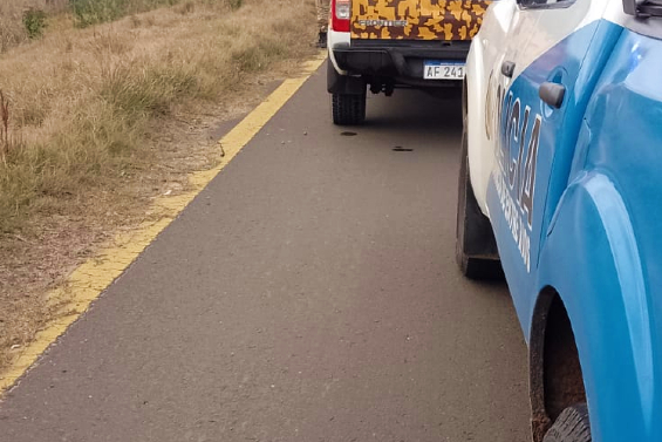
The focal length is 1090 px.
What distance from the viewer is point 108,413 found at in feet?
12.2

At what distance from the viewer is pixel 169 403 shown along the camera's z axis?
377 cm

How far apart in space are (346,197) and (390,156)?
1.25 meters

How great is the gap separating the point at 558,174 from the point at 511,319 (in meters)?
2.32

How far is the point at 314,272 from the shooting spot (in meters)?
5.10

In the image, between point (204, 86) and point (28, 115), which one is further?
point (204, 86)

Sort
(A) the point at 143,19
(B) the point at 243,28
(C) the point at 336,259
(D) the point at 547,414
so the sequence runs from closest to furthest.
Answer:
(D) the point at 547,414, (C) the point at 336,259, (B) the point at 243,28, (A) the point at 143,19

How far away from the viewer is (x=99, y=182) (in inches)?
260

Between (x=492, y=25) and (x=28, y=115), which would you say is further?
(x=28, y=115)

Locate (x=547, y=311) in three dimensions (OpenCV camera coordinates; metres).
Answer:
(0.46, 0.19, 2.30)

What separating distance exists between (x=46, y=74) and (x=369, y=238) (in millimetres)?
5327

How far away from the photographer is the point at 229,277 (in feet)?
16.5

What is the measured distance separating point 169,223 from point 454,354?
2247 mm

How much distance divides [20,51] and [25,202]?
9665 millimetres

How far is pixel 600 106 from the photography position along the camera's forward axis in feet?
6.65

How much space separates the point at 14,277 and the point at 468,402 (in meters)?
2.32

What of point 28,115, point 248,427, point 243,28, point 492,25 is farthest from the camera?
point 243,28

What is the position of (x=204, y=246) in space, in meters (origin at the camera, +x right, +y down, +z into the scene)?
(-0.64, 0.13, 5.49)

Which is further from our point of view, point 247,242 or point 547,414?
point 247,242

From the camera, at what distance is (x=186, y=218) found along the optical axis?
6001 mm

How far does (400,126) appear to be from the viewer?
8720 millimetres

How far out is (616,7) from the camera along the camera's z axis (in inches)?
89.7

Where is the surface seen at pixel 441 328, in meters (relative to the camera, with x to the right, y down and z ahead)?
(0.45, 0.44, 4.44)
